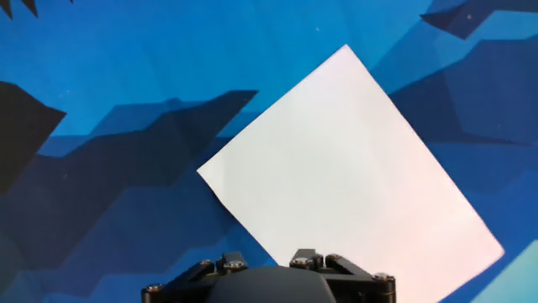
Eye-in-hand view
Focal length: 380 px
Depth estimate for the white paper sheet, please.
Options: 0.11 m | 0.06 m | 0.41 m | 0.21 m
0.41 m
